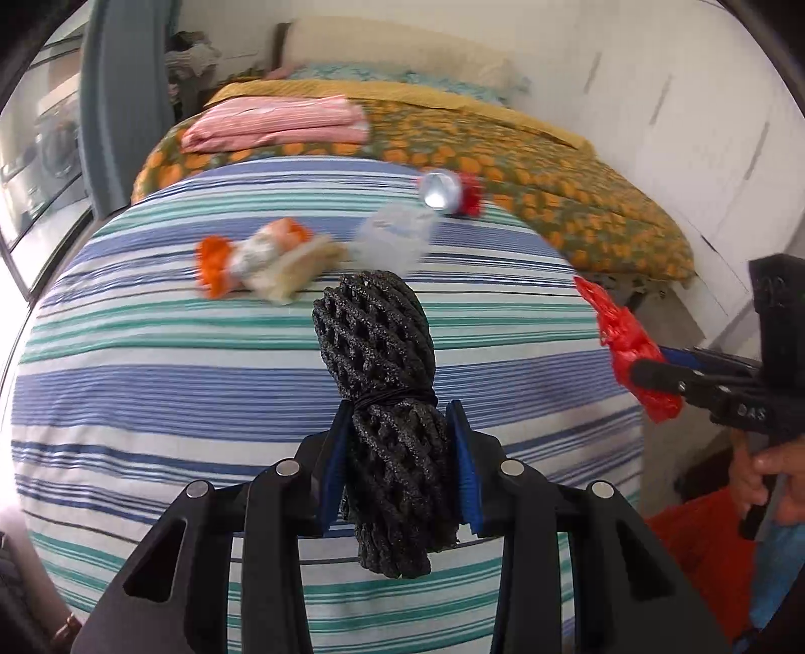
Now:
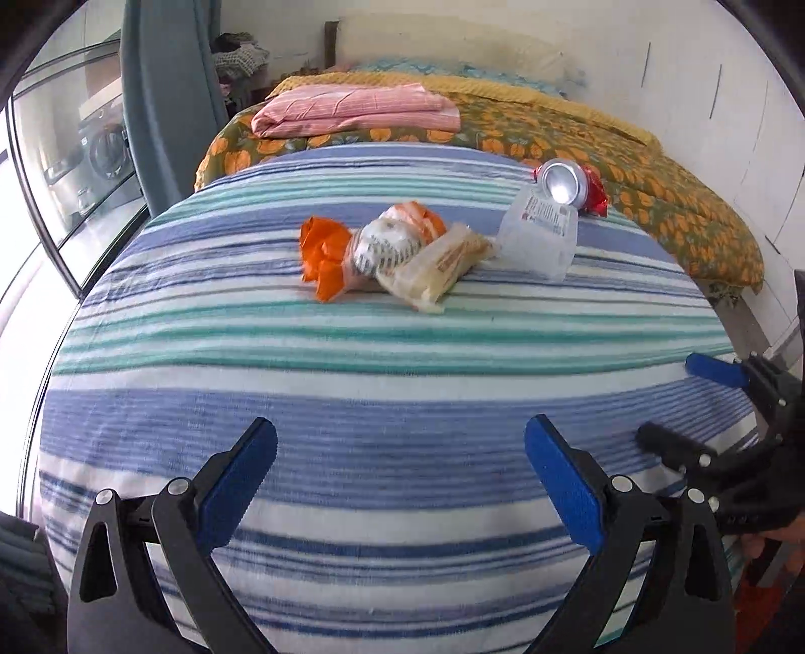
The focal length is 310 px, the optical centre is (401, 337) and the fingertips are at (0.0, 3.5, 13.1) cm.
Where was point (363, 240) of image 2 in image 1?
[239, 252]
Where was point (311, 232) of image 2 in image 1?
[206, 247]
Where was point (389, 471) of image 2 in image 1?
[242, 414]
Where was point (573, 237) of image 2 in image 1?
[427, 239]
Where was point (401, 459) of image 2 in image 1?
[251, 406]
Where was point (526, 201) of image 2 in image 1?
[388, 210]
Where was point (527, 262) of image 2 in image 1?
[374, 263]
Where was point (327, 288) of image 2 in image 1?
[214, 289]
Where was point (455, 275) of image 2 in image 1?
[307, 276]
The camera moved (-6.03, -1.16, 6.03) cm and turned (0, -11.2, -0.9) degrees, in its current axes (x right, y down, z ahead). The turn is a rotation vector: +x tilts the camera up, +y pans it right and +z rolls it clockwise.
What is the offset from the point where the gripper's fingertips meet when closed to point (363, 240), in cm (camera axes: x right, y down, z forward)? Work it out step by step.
Match in image 1: (239, 252)
Lens distortion: too large to triangulate
Depth ≈ 17.7 cm
Right of the camera ≈ -2.3 cm
Down from the camera ≈ -5.8 cm
From the fingertips = (right, down, depth) - fingertips = (-2.3, -5.8, 17.7) - (0.0, 3.5, 13.1) = (-2.3, -9.3, 4.6) cm
Between the fingers? no
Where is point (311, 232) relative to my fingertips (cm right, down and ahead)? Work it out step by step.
Match in image 1: (206, 247)
Lens distortion: too large to triangulate
Depth ≈ 17.4 cm
Right of the camera ≈ -5.5 cm
Down from the camera ≈ -6.3 cm
From the fingertips = (right, down, depth) - fingertips = (-5.5, -6.3, 17.4) - (0.0, 3.5, 13.1) = (-5.5, -9.8, 4.3) cm
Between the fingers? no
